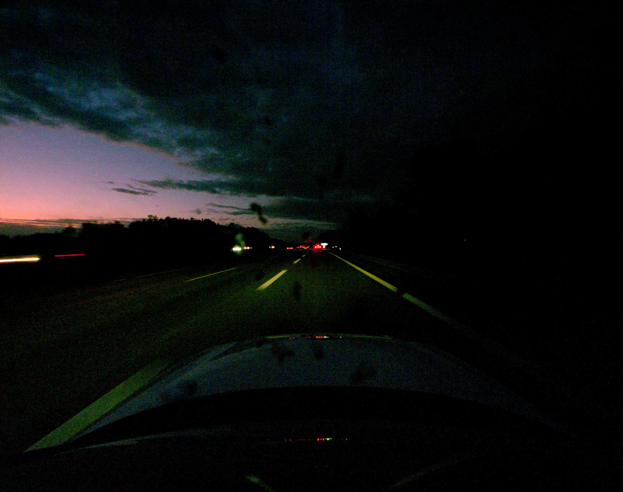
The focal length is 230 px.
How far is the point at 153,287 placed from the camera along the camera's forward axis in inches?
354

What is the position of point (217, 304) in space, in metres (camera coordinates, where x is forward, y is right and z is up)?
(6.09, -2.58, -1.54)

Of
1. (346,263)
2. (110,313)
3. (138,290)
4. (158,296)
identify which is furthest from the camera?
(346,263)

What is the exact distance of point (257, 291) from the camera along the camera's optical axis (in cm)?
788

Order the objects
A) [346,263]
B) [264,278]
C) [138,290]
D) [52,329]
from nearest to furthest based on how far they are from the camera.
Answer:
1. [52,329]
2. [138,290]
3. [264,278]
4. [346,263]

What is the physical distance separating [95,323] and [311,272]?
9.23 m

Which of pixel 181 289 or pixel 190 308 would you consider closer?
pixel 190 308

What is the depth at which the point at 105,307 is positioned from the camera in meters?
5.92

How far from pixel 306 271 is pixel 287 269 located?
148cm

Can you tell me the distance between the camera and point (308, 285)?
28.8 ft

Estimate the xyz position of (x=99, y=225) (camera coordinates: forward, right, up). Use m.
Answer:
(71.62, -66.60, 5.84)

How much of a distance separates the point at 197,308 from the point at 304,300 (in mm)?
2692

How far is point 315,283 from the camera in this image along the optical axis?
9.21m

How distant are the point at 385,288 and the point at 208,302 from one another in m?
5.46

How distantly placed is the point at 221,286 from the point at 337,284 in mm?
4382

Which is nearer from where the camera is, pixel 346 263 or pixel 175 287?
pixel 175 287

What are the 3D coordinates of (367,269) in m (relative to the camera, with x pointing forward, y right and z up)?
(14.22, 3.16, -1.48)

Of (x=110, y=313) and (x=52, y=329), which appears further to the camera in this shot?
(x=110, y=313)

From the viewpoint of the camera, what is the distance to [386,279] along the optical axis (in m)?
10.1

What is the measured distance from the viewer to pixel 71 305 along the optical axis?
6.35m

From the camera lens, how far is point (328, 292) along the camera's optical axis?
7.37m

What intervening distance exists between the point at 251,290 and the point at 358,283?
13.3ft

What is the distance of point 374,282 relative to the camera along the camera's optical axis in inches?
361
